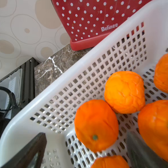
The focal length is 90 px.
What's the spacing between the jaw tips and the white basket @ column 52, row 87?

85 mm.

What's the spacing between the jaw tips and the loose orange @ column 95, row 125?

31 mm.

